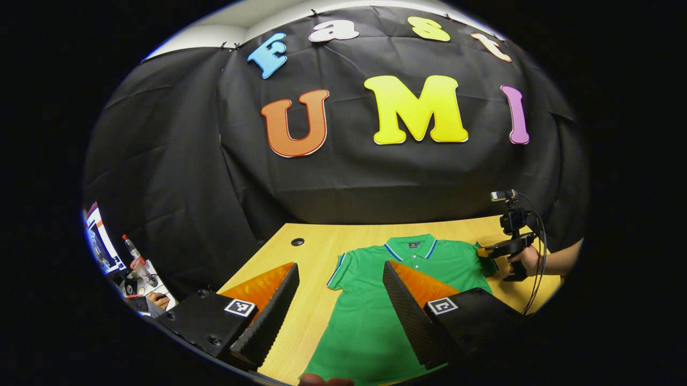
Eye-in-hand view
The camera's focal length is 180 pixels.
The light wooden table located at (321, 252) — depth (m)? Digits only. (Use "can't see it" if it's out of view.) 0.538
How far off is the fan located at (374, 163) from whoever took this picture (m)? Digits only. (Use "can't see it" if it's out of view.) can't see it
